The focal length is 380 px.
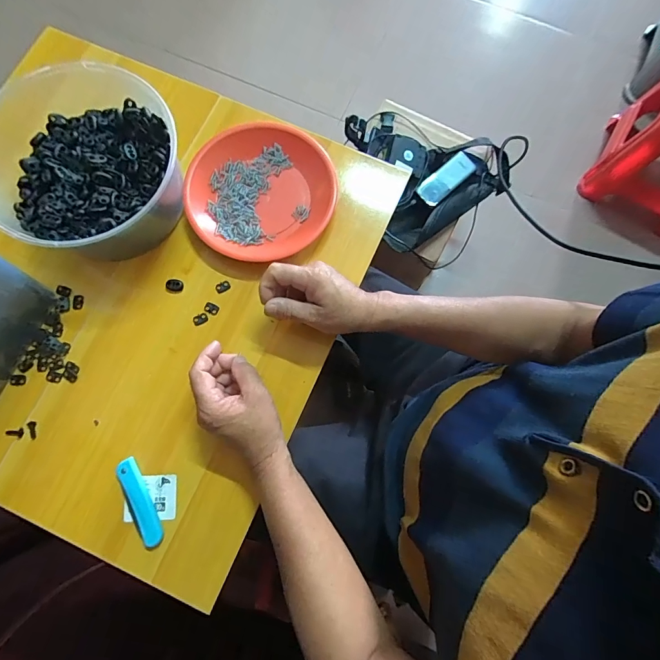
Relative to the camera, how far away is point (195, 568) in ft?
1.364

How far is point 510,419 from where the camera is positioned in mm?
341

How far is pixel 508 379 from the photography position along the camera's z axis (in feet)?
1.311

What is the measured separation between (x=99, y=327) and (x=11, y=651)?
42.0 centimetres

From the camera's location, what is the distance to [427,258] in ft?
2.641

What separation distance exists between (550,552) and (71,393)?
0.508 meters

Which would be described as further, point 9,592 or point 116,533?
point 9,592

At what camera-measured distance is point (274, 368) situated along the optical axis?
0.471m

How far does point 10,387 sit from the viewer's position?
0.463m

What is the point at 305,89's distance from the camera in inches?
63.72

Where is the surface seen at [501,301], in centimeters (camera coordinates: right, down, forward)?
(19.1, -3.2, 42.0)

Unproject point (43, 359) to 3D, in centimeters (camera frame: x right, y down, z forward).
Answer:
(-35.6, 3.7, 46.9)

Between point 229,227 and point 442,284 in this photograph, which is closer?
point 229,227

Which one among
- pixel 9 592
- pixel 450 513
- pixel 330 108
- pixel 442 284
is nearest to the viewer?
pixel 450 513

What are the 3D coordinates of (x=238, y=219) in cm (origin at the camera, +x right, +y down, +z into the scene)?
(-12.1, -14.6, 50.0)

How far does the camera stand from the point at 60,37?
21.97 inches

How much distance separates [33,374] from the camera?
1.526 feet

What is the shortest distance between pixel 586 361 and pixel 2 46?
1908mm

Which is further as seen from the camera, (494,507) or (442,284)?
(442,284)

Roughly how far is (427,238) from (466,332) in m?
0.404

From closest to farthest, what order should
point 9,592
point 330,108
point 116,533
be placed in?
1. point 116,533
2. point 9,592
3. point 330,108

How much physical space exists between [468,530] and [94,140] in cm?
57.8

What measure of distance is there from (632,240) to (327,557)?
1.282 metres
